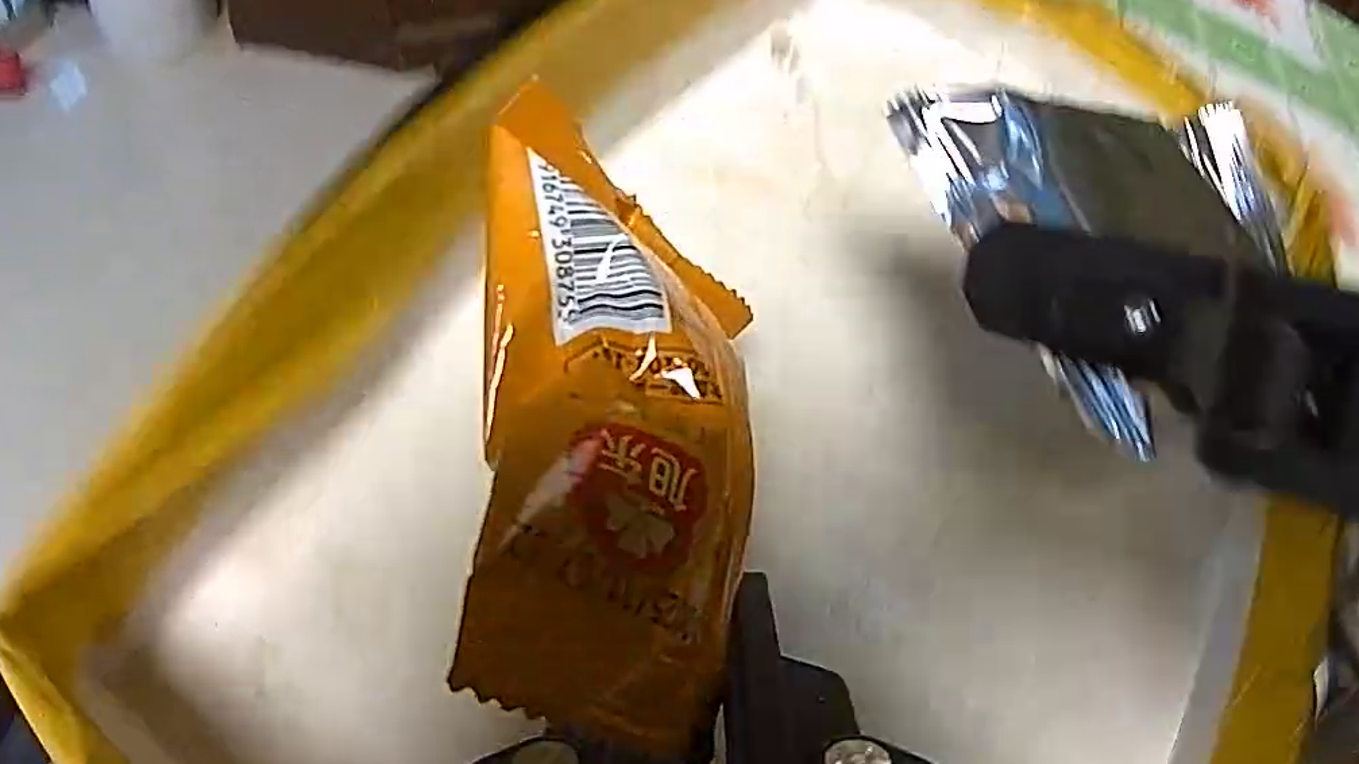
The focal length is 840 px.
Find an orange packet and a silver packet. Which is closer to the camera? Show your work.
Orange packet: pixel (612, 373), depth ≈ 9.3 cm
Silver packet: pixel (993, 154), depth ≈ 13.4 cm
Depths: 9.3 < 13.4
Closer to the camera: orange packet
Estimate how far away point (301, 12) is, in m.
1.29
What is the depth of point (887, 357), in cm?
18.4
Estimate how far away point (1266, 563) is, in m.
0.16
